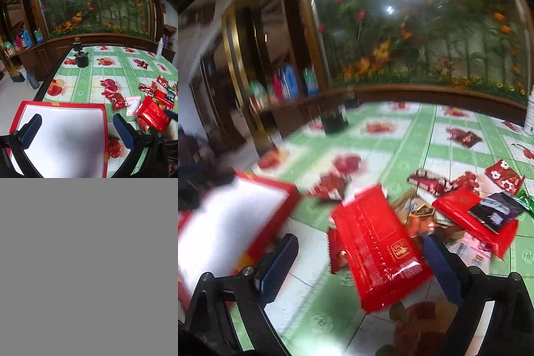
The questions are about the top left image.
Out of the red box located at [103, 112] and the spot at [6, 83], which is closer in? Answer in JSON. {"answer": "red box located at [103, 112]"}
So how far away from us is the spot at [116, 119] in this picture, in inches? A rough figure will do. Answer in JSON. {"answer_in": 4}
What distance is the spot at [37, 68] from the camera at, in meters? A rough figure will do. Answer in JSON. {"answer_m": 1.27}
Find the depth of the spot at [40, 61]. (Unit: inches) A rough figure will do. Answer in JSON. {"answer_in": 48}
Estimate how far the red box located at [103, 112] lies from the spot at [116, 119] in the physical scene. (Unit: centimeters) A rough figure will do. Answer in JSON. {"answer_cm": 12}
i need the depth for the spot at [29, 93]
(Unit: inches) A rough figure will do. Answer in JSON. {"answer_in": 52}
